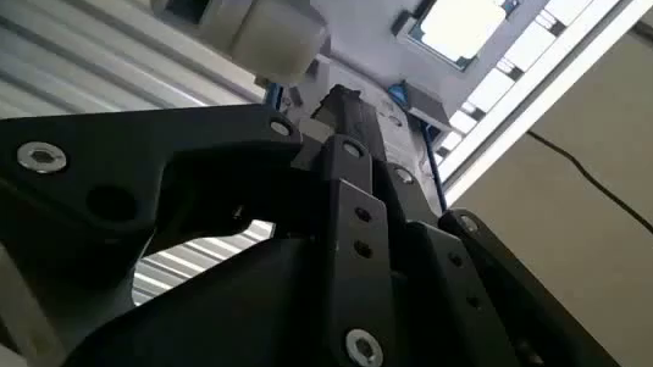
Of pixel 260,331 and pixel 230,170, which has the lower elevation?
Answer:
Pixel 230,170
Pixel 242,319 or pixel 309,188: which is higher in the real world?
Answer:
Pixel 242,319
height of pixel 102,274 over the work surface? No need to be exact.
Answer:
0.27 metres
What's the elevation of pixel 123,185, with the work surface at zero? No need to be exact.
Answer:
0.25 metres
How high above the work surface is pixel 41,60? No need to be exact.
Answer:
0.00 metres
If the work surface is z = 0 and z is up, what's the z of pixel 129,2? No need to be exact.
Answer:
0.00 metres
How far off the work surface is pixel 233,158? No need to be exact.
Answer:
0.23 metres
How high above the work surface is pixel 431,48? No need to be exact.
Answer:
0.02 metres
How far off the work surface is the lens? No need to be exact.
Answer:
0.31 metres
